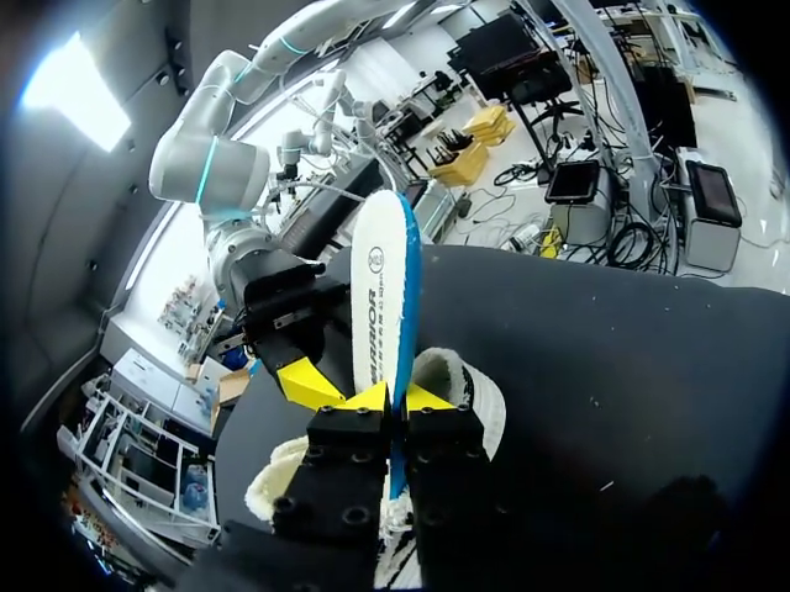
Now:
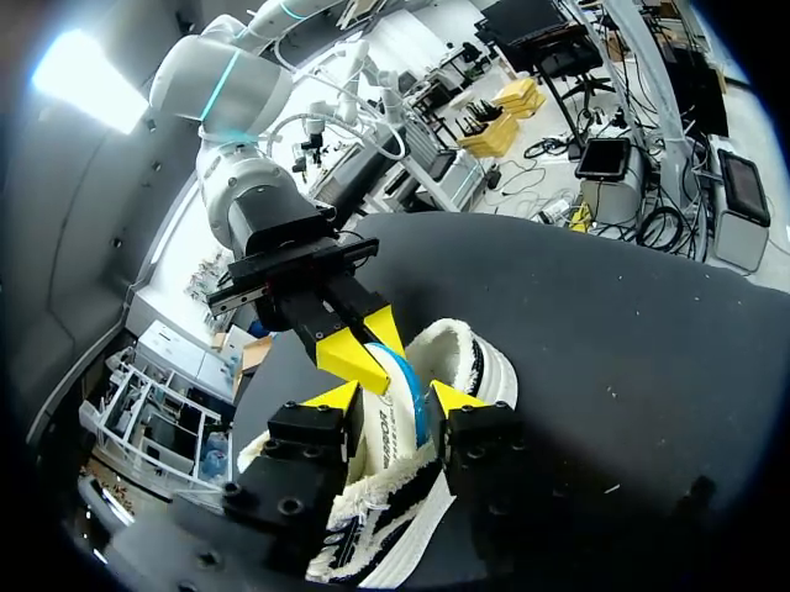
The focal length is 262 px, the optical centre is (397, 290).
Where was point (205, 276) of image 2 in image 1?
[179, 306]
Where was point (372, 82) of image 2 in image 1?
[347, 112]
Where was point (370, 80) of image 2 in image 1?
[346, 111]
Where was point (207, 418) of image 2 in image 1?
[185, 451]
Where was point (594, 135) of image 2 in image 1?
[563, 159]
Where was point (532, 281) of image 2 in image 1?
[511, 308]
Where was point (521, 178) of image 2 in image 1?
[491, 205]
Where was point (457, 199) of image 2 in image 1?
[428, 228]
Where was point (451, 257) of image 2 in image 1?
[430, 288]
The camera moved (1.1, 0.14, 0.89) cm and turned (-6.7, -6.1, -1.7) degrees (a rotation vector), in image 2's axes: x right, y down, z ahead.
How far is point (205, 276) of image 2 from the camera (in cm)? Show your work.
Same point in image 1: (179, 306)
Lens distortion: too large to triangulate
Depth by eye: about 365.4 cm
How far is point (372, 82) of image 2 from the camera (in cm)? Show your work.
Same point in image 1: (347, 112)
Lens distortion: too large to triangulate
Depth by eye: about 121.9 cm
